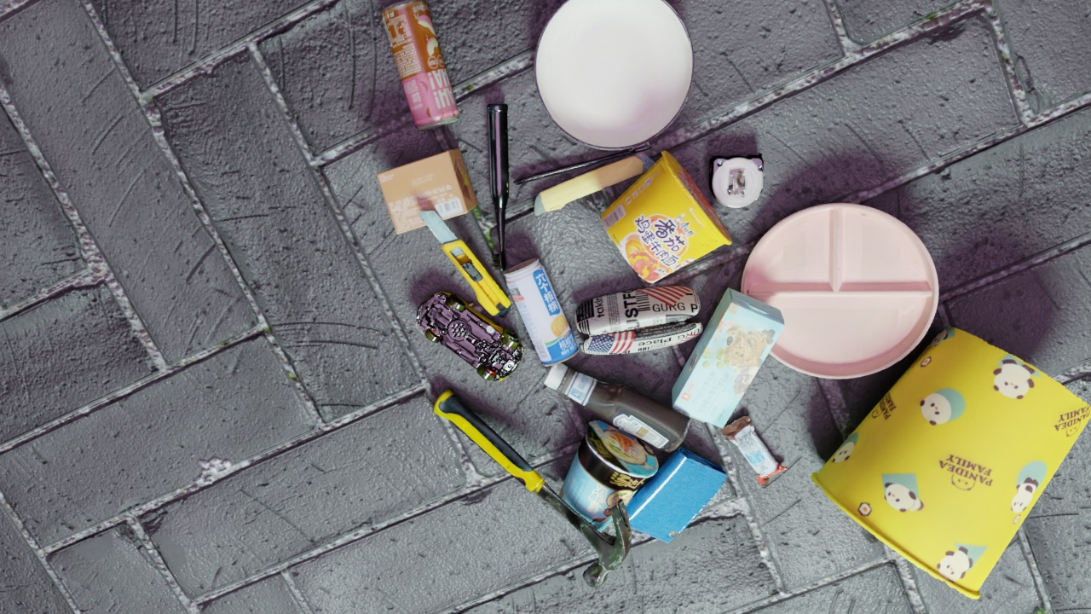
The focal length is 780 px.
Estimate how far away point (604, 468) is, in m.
1.00
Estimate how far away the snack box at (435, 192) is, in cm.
97.0
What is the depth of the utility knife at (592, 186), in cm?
99.6
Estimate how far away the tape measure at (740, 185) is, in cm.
97.8
